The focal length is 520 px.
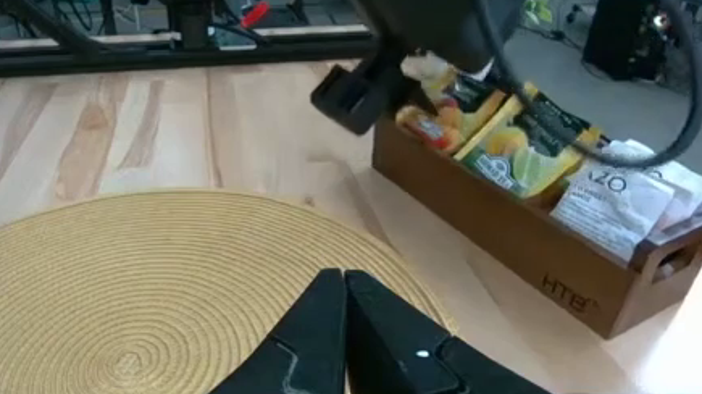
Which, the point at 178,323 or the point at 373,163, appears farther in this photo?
the point at 373,163

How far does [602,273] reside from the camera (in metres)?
0.294

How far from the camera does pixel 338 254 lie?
0.366 meters

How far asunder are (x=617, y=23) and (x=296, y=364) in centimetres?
391.5

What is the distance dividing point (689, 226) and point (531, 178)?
8.5 centimetres

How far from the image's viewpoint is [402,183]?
444 millimetres

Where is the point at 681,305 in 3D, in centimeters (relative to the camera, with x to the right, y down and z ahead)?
(20.7, 6.9, 34.5)

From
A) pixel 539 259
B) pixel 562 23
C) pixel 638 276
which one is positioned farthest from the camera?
pixel 562 23

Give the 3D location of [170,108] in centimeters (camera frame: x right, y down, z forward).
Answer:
(-20.6, -10.0, 58.0)

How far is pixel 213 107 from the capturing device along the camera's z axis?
1.934 feet

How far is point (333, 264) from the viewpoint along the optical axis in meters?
0.356

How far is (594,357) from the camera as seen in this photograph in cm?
30.1

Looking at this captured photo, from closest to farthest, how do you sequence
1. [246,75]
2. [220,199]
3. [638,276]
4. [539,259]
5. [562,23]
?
[638,276]
[539,259]
[220,199]
[246,75]
[562,23]

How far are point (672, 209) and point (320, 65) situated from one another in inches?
20.93

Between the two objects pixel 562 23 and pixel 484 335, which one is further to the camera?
pixel 562 23

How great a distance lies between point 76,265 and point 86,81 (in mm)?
402

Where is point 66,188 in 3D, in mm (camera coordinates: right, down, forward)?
(-241, -8, 422)

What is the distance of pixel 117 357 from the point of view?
27.2 centimetres

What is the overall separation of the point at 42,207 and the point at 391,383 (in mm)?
411

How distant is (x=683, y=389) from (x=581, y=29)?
4416mm

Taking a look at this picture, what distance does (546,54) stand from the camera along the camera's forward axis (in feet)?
12.908

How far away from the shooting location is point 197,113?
57.3cm

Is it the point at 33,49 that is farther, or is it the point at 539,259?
the point at 33,49
